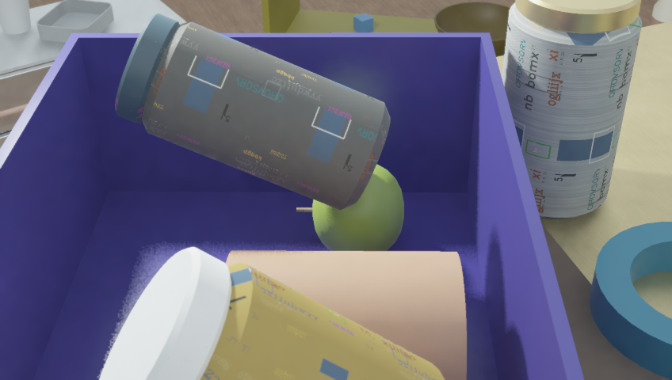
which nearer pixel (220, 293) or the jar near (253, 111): pixel (220, 293)
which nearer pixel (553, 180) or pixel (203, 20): pixel (553, 180)
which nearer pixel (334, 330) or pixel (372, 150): pixel (334, 330)
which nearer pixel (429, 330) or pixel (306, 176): pixel (429, 330)
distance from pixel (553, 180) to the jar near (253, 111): 21.5 centimeters
